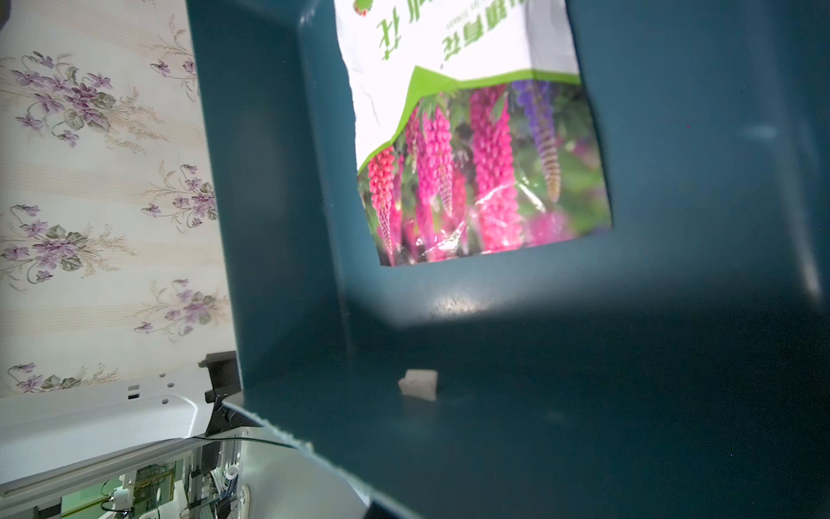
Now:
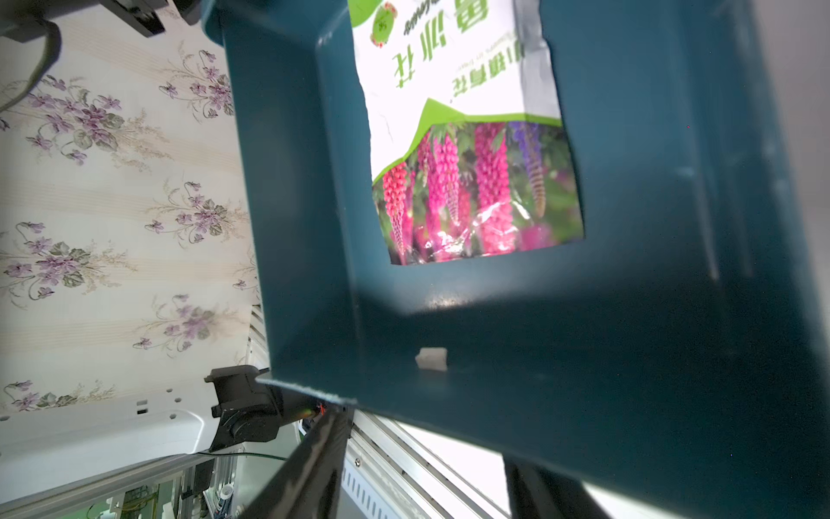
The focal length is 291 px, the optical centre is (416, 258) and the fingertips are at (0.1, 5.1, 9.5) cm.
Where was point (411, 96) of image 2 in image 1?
[397, 67]
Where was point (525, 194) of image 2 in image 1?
[534, 174]
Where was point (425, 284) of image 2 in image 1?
[417, 289]
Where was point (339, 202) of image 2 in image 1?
[325, 198]
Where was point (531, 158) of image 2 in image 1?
[541, 127]
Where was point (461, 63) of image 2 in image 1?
[452, 17]
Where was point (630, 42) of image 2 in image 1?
out of view
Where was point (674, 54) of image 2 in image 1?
out of view
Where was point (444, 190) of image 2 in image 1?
[436, 176]
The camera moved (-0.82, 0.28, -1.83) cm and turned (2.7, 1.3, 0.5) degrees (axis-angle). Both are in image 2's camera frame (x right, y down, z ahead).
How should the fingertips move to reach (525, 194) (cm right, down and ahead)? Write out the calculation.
In image 1: (534, 174)
Lens distortion: small
With the camera's turn undone = (534, 174) rotated by (-2.7, -1.3, -0.5) degrees = (524, 188)
Shift in y = 188 - 194 = -6 px, too small to triangulate
Estimated depth ≈ 11.2 cm
Right of the camera ≈ 4.2 cm
Down from the camera ≈ -2.3 cm
Offset = (right, down, depth) - fingertips = (4.2, -2.3, 11.2) - (0.1, 5.1, 9.5) = (4.1, -7.4, 1.7) cm
Would closing now pinch that exact spot? no
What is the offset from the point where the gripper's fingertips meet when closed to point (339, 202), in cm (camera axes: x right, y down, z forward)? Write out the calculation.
In image 1: (325, 198)
Lens distortion: small
With the camera's turn undone = (325, 198) rotated by (-2.7, -1.3, -0.5) degrees = (318, 213)
Shift in x = 318 - 339 = -21 px
Pixels from centre = 318 - 416 = -98 px
Depth = (focal length · move right - pixels from centre · move ahead) / shift = (291 · (-0.82) - (-98) · (-1.83)) / (-21) = (-238.62 - 179.34) / (-21) = -417.96 / (-21) = 19.9 cm
Right of the camera ≈ -5.3 cm
Down from the camera ≈ -3.6 cm
Offset = (right, down, depth) - fingertips = (-5.3, -3.6, 19.9) - (0.1, 5.1, 9.5) = (-5.4, -8.7, 10.4) cm
Would closing now pinch that exact spot? no
